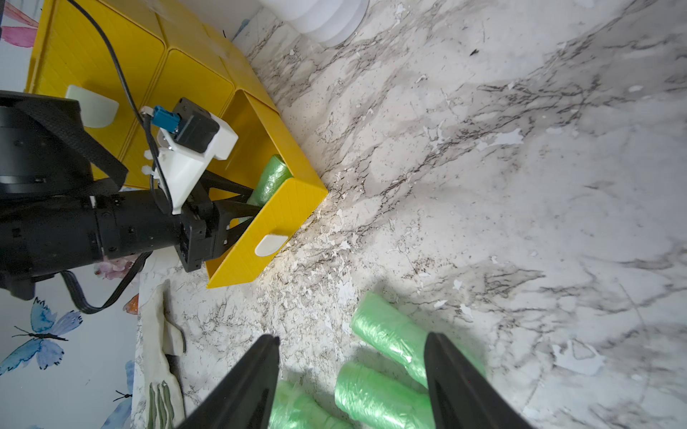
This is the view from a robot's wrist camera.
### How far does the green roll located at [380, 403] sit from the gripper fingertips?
Around 14.6 cm to the green roll located at [380, 403].

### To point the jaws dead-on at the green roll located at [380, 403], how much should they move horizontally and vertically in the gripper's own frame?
The alignment correction needed for the green roll located at [380, 403] in the gripper's own frame is 2.8 cm to the right and 13.4 cm down.

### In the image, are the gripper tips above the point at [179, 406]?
Yes.

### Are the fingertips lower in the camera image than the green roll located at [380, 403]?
No.

